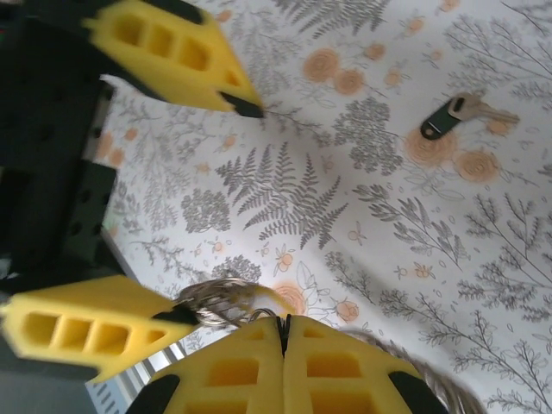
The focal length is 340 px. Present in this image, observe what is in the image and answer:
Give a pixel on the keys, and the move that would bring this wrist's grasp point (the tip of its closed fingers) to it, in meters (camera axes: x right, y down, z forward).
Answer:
[457, 116], offset (0.152, -0.112, 0.192)

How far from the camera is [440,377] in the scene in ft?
0.819

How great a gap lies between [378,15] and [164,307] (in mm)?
353

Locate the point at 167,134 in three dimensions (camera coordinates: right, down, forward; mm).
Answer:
(-143, -94, 434)

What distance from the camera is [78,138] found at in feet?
0.471

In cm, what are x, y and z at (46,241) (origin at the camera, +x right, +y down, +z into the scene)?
(-10.2, 1.5, 14.6)

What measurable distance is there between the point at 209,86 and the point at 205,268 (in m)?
0.268

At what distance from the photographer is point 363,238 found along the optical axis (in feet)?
0.980

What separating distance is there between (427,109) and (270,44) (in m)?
0.204

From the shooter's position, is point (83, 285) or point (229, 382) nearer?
point (229, 382)

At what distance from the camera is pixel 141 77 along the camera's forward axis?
0.447 feet

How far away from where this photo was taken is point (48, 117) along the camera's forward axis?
12.7 cm

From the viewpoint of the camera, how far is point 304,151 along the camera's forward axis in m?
0.344

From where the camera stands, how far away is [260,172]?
1.182ft

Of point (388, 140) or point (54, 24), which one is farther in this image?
point (388, 140)

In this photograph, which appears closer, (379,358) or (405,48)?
(379,358)

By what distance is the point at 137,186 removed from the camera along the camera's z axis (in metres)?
0.433

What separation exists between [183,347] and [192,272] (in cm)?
7.6
